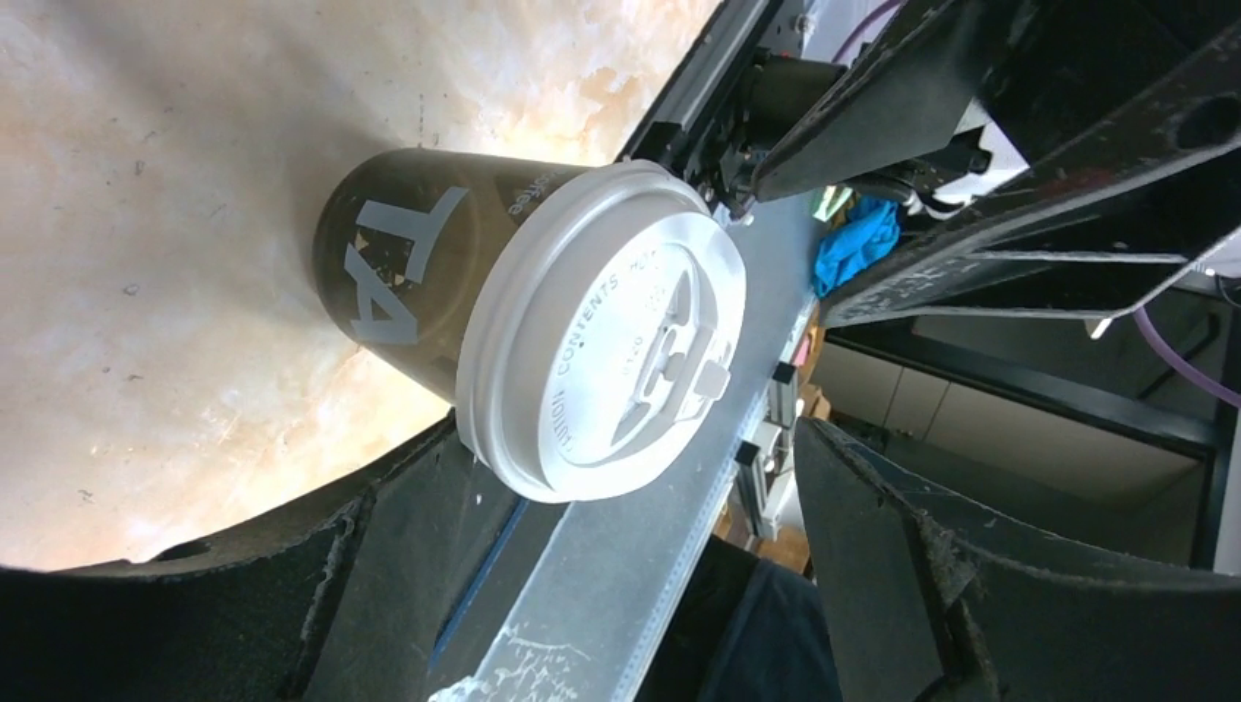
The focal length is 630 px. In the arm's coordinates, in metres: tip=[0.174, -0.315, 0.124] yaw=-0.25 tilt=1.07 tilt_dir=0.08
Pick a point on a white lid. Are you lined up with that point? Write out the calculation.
White lid: pixel (605, 318)
Where the gripper would land, going straight down: (602, 422)
Error right in the picture ≈ 0.000 m
Error up in the picture ≈ 0.029 m
Picture right, in the arm's axes = (cos(yaw), sin(yaw)) = (cos(-0.25), sin(-0.25)) = (0.969, -0.247)
Picture up, in the arm's axes = (-sin(yaw), cos(yaw)) = (0.247, 0.969)
Move = error right × picture right + error up × picture up = 0.000 × (0.969, -0.247) + 0.029 × (0.247, 0.969) = (0.007, 0.028) m
Goal = tip + move = (0.174, -0.315) + (0.007, 0.028) = (0.181, -0.287) m
Distance to move = √(0.007² + 0.028²) = 0.029 m
Lined up (within 0.02 m)? 0.029 ≥ 0.02, so no
